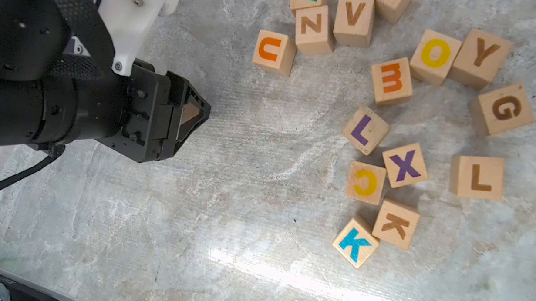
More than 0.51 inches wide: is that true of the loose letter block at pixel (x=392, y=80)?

Yes

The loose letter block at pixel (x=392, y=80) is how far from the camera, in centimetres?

24.0 centimetres

